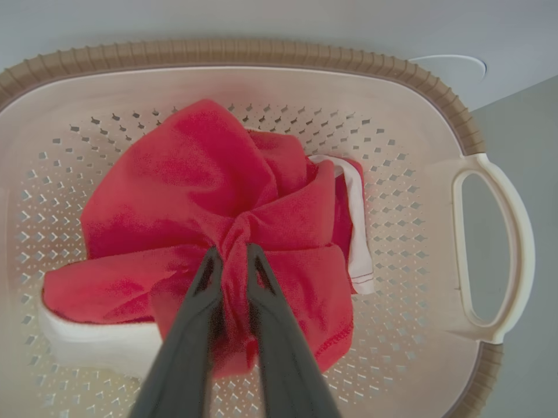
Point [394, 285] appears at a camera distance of 19.4cm.
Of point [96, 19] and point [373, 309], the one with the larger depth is point [373, 309].
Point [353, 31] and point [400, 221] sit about 13.0cm from each other.
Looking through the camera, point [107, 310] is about 11.3cm away.
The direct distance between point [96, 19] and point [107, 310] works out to 15.1cm.
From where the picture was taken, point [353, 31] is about 19.8cm away.
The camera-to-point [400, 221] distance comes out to 19.3cm.
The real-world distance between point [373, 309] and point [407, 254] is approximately 4.4cm.
